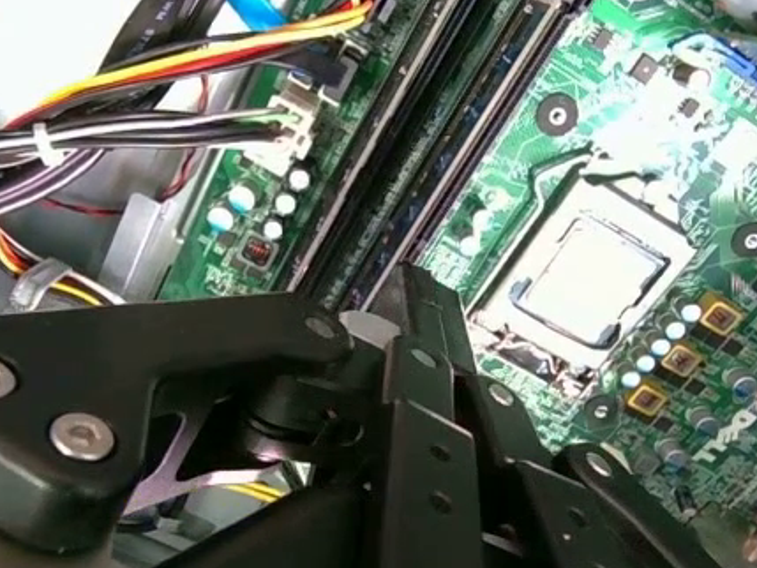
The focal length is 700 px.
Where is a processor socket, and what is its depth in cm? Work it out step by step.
Pixel: (597, 260)
Edges: (539, 347), (636, 202)
Span in the image = sqrt((636 - 539)^2 + (347 - 202)^2) = 174 px
True span: about 5.5 cm
Depth = focal length * true span / span in the image = 700 * 5.5 / 174 = 22.1 cm
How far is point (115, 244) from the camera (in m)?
0.234
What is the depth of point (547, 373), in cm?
24.1
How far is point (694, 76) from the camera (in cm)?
18.4
